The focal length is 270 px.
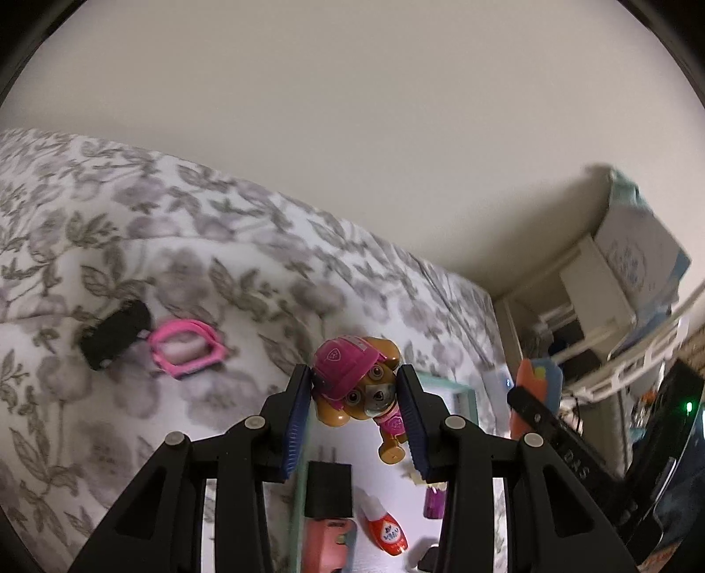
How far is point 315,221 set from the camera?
370 millimetres

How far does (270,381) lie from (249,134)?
0.31 metres

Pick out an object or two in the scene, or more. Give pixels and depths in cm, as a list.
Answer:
- teal-rimmed white tray (467, 390): 33.4 cm
- toy puppy (359, 388): 10.5 cm
- black plug adapter (328, 489): 18.0 cm
- small glue bottle (388, 529): 18.5 cm
- pink wristband (187, 348): 20.6 cm
- floral bedspread (132, 247): 20.6 cm

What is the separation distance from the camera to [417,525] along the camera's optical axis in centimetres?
21.7

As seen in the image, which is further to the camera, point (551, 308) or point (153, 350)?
point (551, 308)

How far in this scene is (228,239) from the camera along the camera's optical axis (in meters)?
0.28

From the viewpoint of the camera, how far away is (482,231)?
44.8cm

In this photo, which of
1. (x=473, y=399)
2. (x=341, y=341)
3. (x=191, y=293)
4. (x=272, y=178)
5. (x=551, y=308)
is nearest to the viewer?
(x=341, y=341)

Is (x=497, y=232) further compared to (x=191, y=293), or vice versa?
(x=497, y=232)

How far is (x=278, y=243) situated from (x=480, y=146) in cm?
32.1

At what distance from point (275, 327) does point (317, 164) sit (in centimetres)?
23.5

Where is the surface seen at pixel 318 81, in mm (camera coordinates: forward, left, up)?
(251, 40, 274)

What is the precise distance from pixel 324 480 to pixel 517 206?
19.61 inches

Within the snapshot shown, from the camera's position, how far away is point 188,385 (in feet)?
0.63

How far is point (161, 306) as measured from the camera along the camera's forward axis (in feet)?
0.68

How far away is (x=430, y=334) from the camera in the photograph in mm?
379

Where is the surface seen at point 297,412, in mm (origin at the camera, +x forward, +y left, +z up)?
(88, 19, -38)

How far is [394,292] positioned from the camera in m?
0.38
